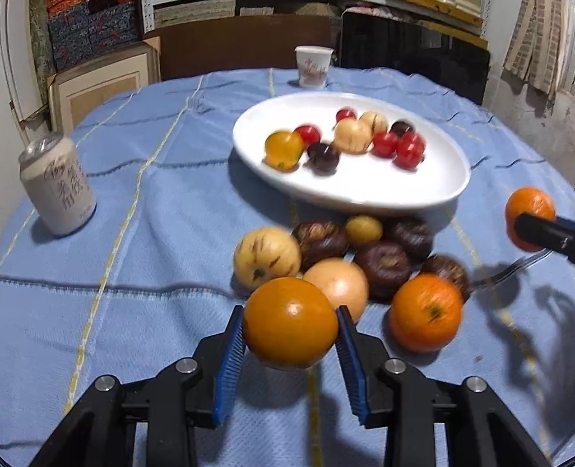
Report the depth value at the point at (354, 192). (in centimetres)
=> around 24.4 centimetres
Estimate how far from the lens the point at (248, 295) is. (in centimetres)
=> around 17.6 centimetres
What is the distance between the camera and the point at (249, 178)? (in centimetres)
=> around 26.9 centimetres
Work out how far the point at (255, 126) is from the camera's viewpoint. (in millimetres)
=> around 300 millimetres
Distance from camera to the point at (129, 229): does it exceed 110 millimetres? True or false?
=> true
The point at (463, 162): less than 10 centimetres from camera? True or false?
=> false
